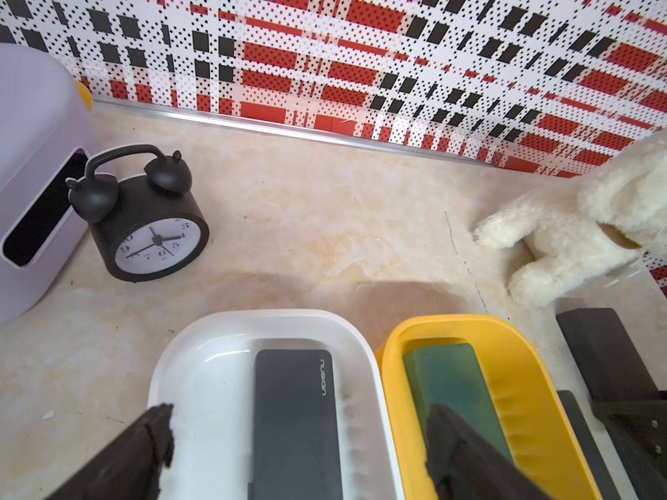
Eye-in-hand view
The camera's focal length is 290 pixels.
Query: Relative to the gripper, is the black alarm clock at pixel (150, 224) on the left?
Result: Yes
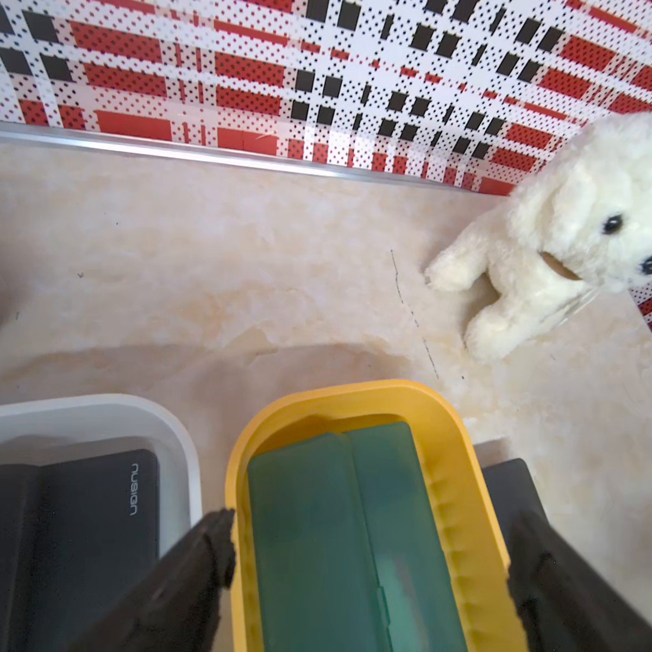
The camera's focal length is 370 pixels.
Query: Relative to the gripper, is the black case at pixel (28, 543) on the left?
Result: Yes
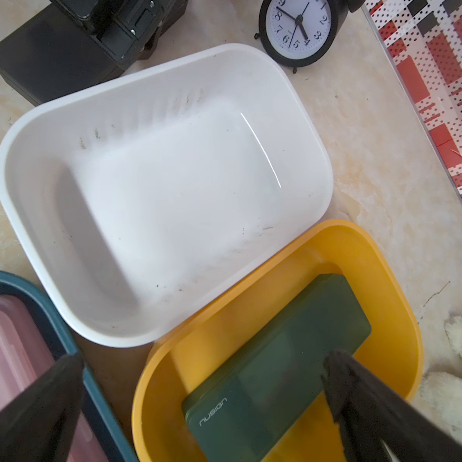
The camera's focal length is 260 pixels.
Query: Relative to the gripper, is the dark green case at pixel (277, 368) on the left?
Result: No
